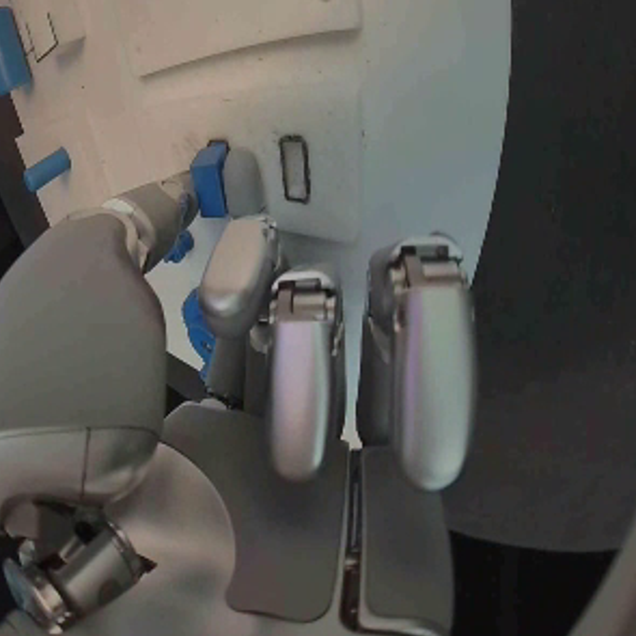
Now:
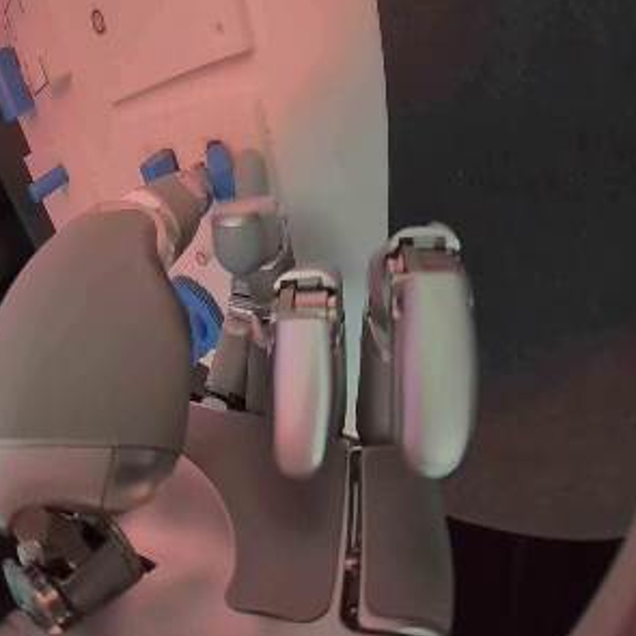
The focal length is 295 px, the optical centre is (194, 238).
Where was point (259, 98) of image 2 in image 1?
[359, 89]
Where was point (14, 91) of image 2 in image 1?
[8, 59]
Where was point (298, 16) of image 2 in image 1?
[423, 1]
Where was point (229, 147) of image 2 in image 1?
[312, 146]
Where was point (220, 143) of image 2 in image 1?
[301, 139]
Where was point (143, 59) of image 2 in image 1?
[201, 19]
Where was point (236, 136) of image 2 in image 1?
[322, 133]
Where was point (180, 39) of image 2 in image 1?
out of view
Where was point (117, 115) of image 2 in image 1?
[146, 92]
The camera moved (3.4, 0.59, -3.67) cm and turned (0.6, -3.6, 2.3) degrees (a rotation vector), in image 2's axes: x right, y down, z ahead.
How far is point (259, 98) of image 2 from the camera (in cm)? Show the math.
Match in image 1: (359, 89)
Lens distortion: too large to triangulate
Depth by eye ≈ 12.5 cm
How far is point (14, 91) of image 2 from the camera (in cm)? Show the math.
Match in image 1: (8, 59)
Lens distortion: too large to triangulate
Depth by eye ≈ 24.3 cm
